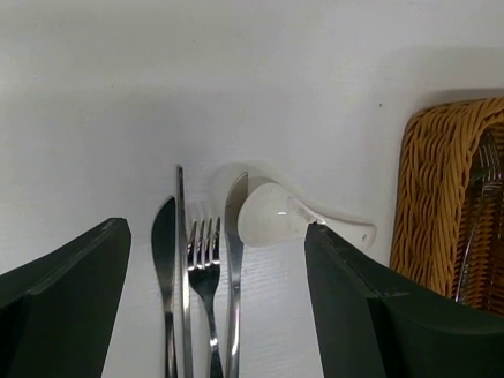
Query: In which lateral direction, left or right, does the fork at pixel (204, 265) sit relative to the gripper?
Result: left
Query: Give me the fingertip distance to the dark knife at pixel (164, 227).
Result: approx. 0.133 m
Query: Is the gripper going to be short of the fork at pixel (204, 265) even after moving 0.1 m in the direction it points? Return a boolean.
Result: false
